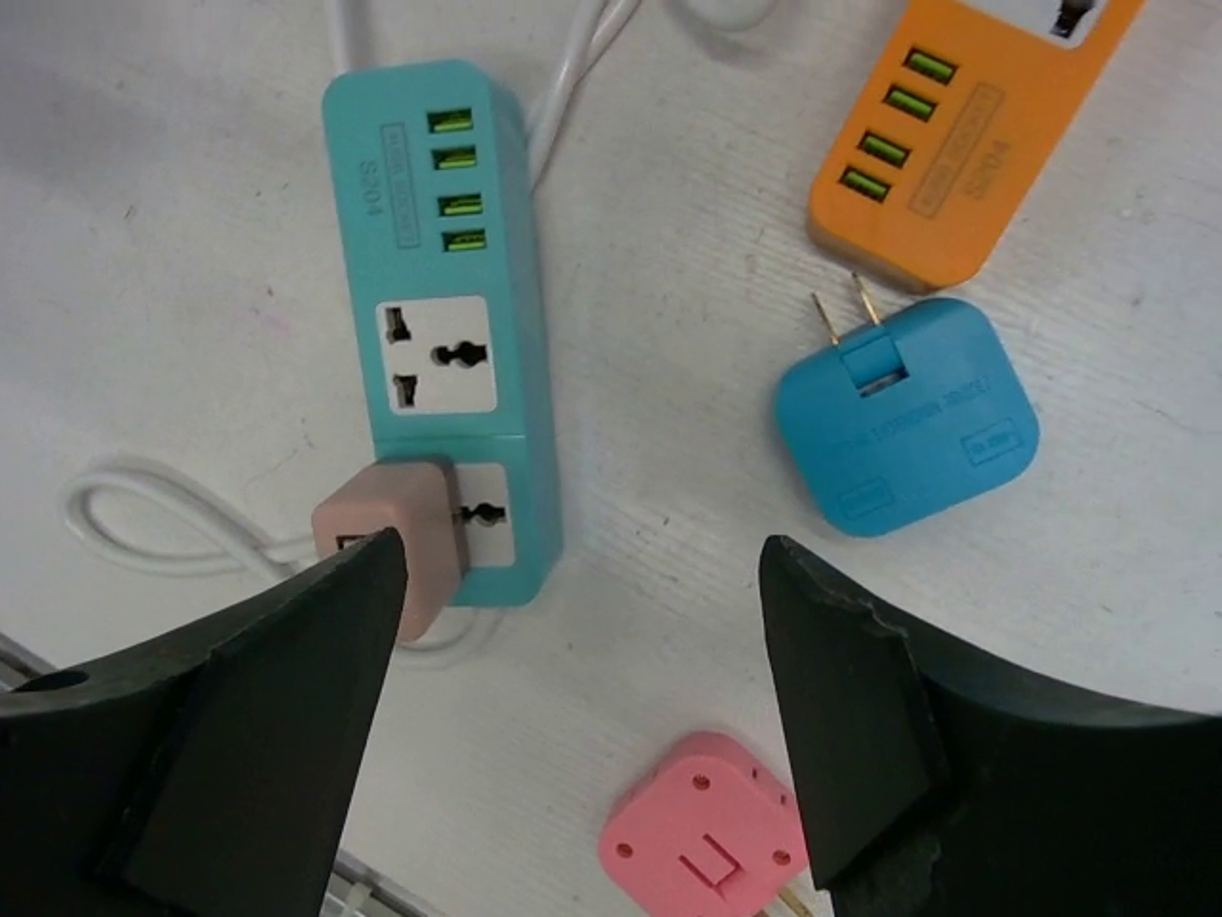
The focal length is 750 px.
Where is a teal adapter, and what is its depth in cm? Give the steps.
Position in the image: (426, 138)
Endpoints: (416, 66), (493, 603)
Size in pixels = √((493 − 416)² + (603 − 66)²) = 542 px
Physical size ≈ 15.5 cm
Distance from the camera = focal length × physical size ÷ size in pixels = 750 × 15.5 ÷ 542 = 21.4 cm
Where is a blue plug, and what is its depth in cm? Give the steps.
Position in the image: (905, 419)
Endpoints: (791, 449), (1001, 343)
Size in pixels = √((1001 − 791)² + (449 − 343)²) = 235 px
Physical size ≈ 6.4 cm
Distance from the camera = focal length × physical size ÷ size in pixels = 750 × 6.4 ÷ 235 = 20.4 cm
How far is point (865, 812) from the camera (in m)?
0.091
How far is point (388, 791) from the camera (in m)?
0.300
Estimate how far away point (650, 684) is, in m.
0.264
